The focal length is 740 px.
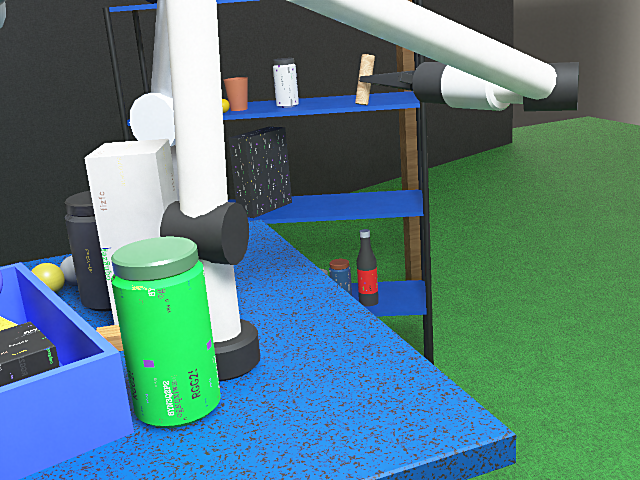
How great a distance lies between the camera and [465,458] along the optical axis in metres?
0.563

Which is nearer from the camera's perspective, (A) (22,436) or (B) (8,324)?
(A) (22,436)

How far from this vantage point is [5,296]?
816mm

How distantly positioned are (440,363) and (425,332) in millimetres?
143

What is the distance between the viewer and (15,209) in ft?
10.971

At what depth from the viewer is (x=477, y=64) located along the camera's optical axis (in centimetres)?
80.0

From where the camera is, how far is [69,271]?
932 mm

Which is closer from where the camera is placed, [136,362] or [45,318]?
[136,362]

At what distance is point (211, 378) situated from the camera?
62.4 cm

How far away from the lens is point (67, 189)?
11.432 ft

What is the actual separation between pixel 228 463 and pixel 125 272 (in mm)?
168

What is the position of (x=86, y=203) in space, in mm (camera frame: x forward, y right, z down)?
(827, -262, -41)

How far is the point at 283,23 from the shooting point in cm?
410.9

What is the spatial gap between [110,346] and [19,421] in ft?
0.289

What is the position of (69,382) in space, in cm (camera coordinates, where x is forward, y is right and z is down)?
(57.3, -19.5, 11.1)

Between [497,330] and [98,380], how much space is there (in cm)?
228.8
